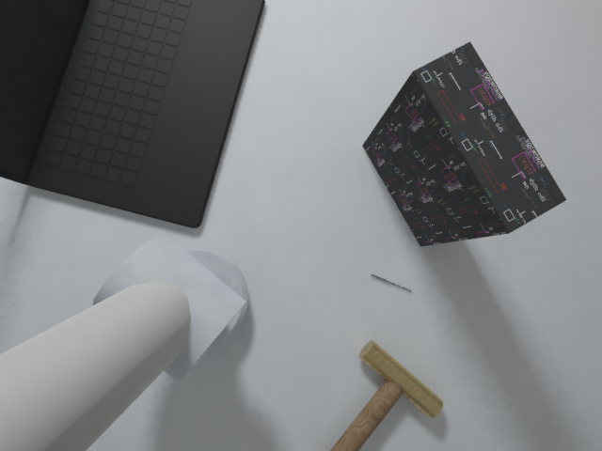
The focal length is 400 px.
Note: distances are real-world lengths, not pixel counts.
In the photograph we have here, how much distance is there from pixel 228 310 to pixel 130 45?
381 mm

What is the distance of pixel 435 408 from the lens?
18.54 inches

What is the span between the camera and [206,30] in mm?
520

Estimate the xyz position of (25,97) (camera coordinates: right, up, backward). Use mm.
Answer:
(-314, 147, -455)

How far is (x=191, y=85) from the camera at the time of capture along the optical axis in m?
0.511

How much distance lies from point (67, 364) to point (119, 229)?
1.031ft

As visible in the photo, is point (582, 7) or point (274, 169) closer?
point (274, 169)

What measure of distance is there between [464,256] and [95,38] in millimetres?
551

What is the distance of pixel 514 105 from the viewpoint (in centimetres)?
54.5

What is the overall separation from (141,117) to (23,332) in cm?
29.7

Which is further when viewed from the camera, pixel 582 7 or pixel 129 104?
pixel 582 7

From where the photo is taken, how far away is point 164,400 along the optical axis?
48.0cm

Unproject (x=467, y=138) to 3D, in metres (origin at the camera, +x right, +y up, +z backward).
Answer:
(0.134, 0.070, -0.323)

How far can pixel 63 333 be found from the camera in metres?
0.230

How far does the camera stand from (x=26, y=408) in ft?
0.588

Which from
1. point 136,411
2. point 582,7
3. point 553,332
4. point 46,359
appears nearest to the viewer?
point 46,359

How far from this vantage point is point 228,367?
0.488 m
